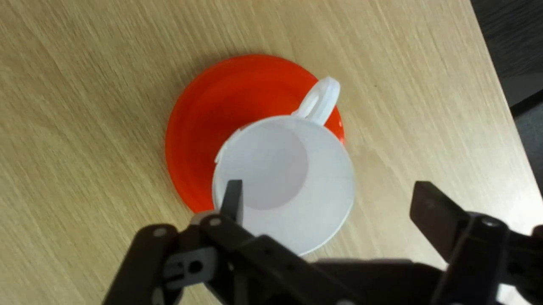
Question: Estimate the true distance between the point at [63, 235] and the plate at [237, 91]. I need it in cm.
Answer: 15.8

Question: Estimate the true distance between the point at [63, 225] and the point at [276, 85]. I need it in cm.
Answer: 17.8

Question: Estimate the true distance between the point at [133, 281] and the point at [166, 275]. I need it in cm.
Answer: 1.4

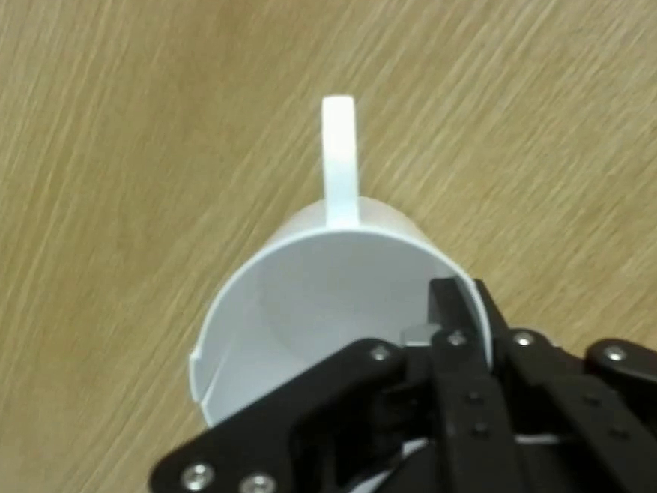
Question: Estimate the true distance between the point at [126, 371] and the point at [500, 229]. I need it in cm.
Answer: 17.5

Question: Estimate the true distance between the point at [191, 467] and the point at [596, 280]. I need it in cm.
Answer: 14.7

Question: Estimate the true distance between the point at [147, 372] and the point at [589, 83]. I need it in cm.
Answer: 21.1

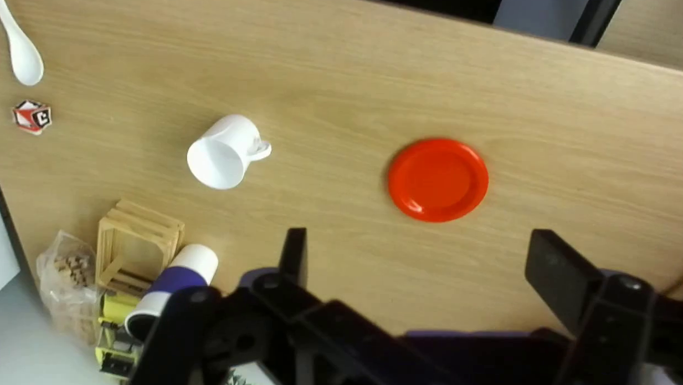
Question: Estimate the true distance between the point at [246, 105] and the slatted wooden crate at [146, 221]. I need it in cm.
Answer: 27.1

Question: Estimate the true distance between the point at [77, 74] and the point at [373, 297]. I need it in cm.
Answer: 56.0

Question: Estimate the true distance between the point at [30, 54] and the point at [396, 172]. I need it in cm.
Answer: 50.2

